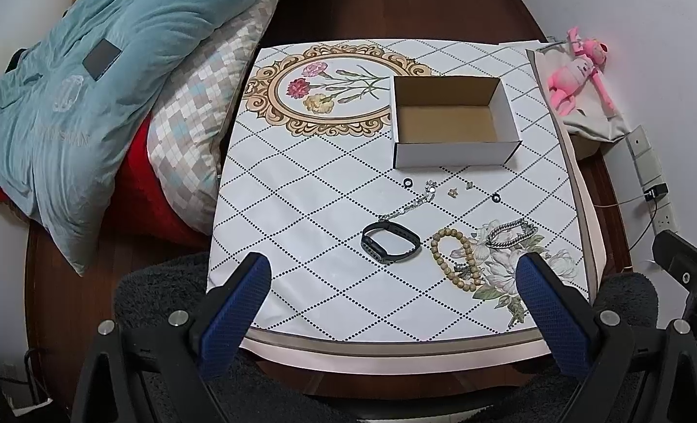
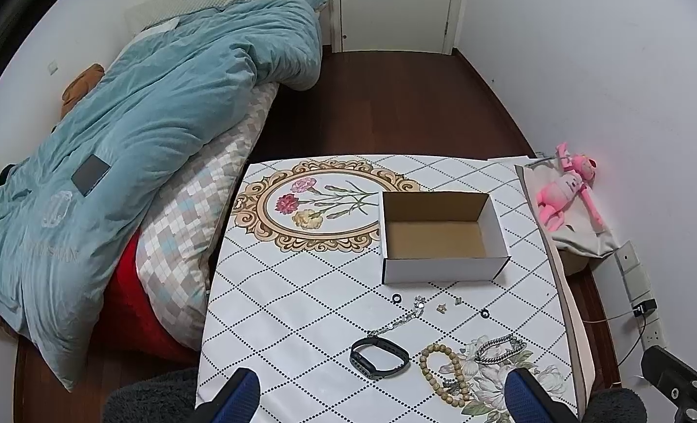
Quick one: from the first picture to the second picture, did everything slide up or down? down
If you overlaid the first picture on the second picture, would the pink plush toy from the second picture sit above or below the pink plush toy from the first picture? below
